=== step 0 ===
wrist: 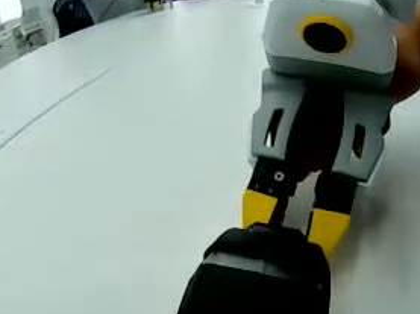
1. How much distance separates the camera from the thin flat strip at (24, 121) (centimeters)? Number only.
44.4
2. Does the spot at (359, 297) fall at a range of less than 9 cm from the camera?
no
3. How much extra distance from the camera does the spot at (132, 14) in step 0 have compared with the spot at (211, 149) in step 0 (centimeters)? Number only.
106.7
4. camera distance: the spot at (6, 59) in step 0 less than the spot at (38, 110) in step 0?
no
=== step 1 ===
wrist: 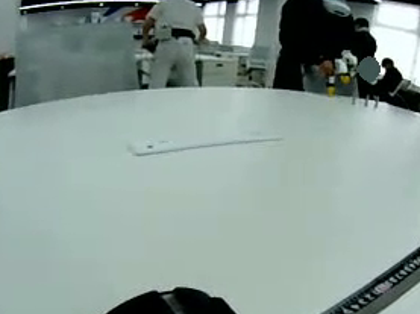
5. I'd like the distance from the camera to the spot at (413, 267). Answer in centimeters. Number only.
26.0
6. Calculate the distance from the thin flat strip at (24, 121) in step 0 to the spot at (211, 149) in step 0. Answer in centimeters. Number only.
32.3
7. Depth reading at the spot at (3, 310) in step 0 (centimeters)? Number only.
17.5
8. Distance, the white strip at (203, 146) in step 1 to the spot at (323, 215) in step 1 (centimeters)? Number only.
27.4
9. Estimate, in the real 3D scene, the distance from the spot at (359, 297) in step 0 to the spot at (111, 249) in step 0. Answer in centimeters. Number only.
17.2
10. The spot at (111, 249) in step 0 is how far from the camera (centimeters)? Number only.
21.5
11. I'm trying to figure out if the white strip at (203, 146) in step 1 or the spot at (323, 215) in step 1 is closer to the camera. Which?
spot at (323, 215) in step 1
